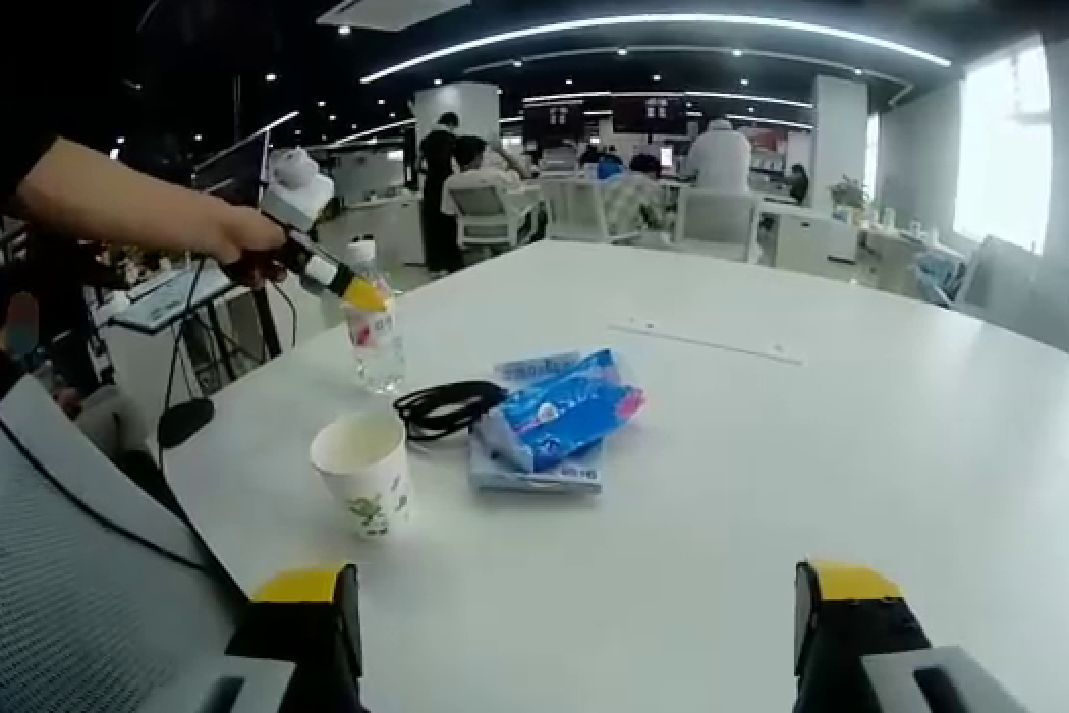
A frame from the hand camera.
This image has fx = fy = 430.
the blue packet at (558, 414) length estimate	13.3 cm
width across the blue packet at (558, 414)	6.9 cm
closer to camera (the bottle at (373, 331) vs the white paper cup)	the white paper cup
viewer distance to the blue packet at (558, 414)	36.1 cm
